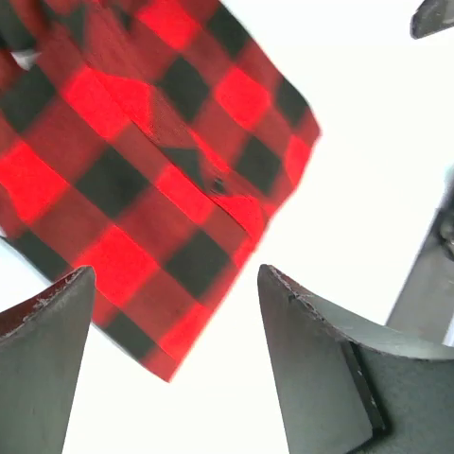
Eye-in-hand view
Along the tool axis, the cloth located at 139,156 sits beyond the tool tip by 106mm.
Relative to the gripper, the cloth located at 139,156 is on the left.
